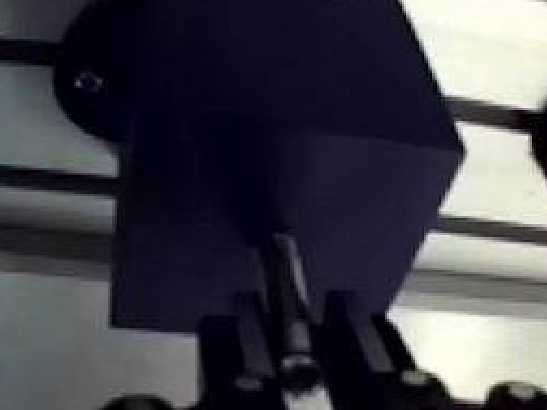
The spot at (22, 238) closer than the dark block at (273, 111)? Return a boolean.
False
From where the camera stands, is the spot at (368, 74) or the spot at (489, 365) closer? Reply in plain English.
That's the spot at (368, 74).
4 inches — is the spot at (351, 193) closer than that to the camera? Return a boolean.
False
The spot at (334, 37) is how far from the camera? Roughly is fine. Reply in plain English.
I'd estimate 8 inches.
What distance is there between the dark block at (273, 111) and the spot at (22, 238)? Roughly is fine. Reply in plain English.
Close to 5 inches.
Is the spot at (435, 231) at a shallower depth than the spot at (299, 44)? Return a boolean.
False
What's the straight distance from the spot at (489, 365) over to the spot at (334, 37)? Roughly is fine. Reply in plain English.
Approximately 8 inches.
